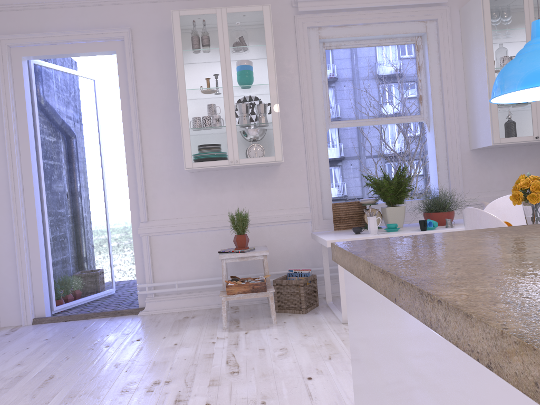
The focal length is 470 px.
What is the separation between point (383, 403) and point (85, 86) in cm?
501

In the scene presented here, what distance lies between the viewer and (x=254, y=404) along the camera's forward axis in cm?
220

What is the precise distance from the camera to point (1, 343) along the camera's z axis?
143 inches

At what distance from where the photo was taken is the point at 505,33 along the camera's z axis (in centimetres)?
399

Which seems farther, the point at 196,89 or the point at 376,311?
the point at 196,89

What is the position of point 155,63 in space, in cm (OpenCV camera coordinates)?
(-103, -125, 420)

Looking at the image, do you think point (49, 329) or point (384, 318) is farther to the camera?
point (49, 329)

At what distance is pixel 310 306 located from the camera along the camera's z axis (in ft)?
12.7

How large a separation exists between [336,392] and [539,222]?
54.3 inches

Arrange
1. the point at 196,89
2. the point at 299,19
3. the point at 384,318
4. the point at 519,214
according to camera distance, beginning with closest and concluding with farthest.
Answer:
the point at 384,318, the point at 519,214, the point at 196,89, the point at 299,19

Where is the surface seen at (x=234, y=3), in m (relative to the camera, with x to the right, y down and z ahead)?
(-0.32, -1.80, 4.24)

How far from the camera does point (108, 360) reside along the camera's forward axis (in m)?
2.99

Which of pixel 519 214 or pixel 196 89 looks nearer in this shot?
pixel 519 214

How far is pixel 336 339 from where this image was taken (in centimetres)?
303

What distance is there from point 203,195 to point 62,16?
201cm

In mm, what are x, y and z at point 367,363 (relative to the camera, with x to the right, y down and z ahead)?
(189, 313, 907)

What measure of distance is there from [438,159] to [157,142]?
8.58 ft

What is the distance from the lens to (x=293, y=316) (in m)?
3.69

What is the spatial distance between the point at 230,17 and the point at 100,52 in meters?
1.29

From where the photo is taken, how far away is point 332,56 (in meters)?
4.45

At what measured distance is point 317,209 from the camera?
4302 mm

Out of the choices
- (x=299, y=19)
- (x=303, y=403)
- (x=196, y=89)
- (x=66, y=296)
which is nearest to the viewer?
(x=303, y=403)

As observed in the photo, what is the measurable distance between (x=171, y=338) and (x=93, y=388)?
860mm
